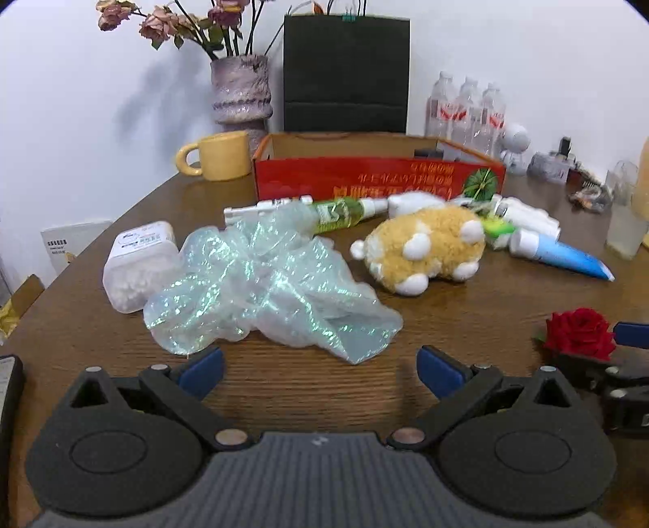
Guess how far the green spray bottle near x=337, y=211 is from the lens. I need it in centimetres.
31 centimetres.

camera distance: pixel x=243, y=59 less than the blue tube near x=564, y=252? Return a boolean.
False

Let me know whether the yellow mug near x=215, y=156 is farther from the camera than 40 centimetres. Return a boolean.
True

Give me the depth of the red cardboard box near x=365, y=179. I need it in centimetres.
34 centimetres.

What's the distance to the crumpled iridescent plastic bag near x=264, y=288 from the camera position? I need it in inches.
7 inches.

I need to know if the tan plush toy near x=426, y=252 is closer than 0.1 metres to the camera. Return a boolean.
False

